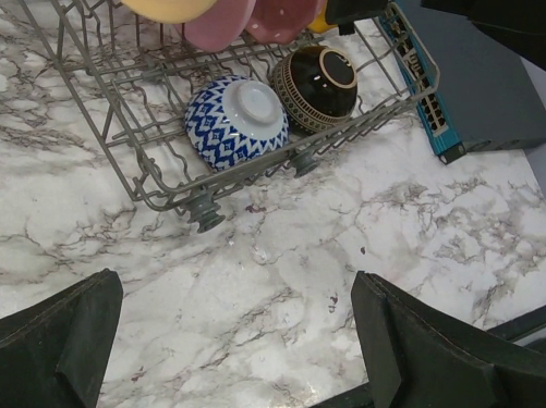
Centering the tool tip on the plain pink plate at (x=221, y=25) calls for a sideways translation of 0.024 m to the left.
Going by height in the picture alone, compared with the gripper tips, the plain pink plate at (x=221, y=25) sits higher.
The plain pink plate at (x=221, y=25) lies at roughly 0.396 m from the camera.
